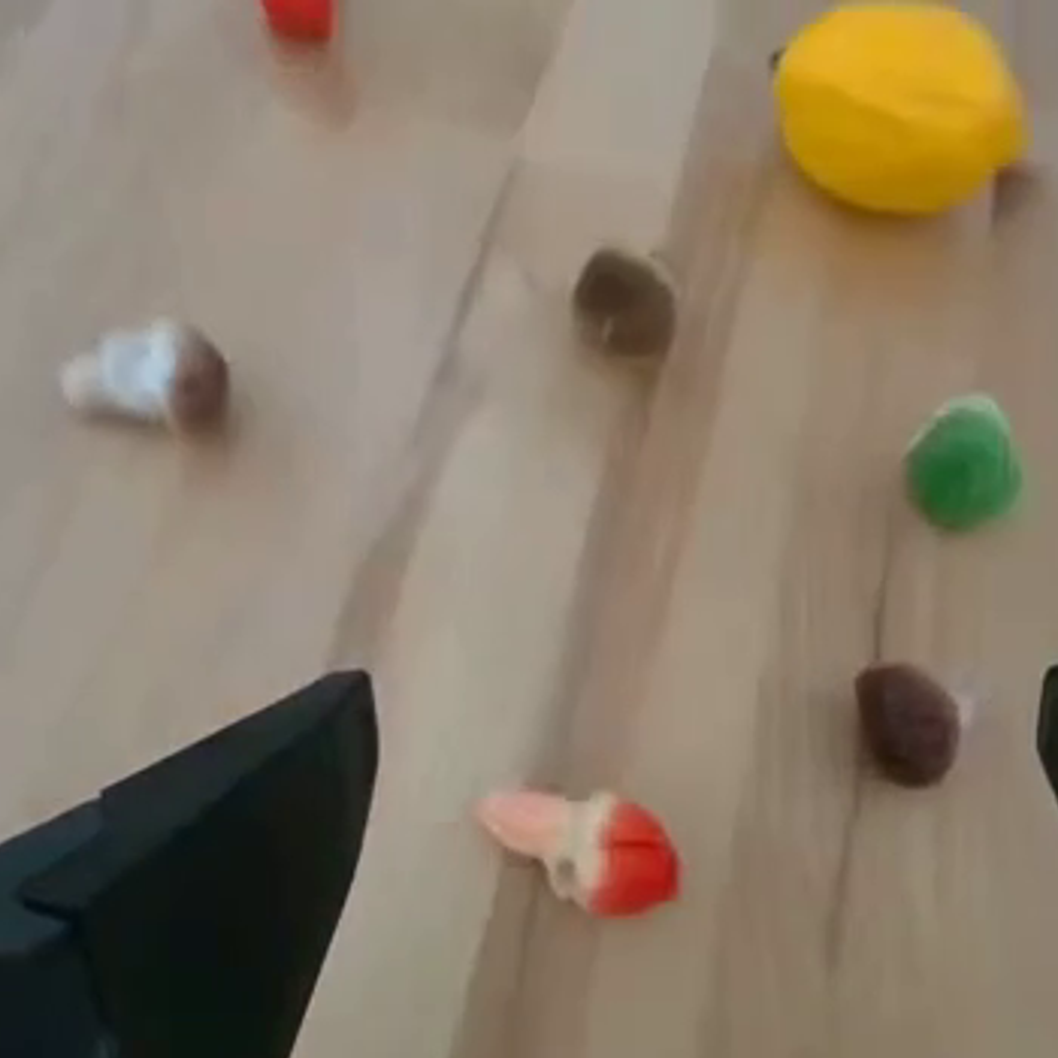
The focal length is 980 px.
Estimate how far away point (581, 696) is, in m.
0.218
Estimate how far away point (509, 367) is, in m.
0.250
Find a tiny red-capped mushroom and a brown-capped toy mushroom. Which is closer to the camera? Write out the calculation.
Tiny red-capped mushroom: at (600, 844), depth ≈ 18.7 cm
Brown-capped toy mushroom: at (152, 379), depth ≈ 21.3 cm
Comparison: 18.7 < 21.3
Closer to the camera: tiny red-capped mushroom
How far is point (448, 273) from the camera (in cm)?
26.0
